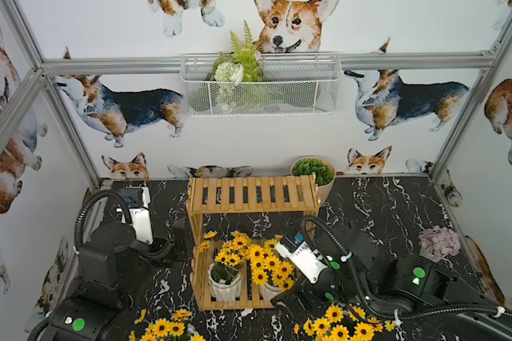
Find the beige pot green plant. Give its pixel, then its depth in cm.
(324, 171), 111.0 cm
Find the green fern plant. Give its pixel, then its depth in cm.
(240, 64), 83.3 cm
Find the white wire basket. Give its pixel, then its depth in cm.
(311, 87), 87.0 cm
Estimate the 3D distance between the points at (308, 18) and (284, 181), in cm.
40.9
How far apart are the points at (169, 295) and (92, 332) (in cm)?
54.2
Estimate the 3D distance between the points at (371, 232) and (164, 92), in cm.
74.3
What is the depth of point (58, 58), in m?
0.935
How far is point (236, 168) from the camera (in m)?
1.258
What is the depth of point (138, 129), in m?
1.119
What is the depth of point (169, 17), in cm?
87.1
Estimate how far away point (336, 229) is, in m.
1.116
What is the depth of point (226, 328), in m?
0.908
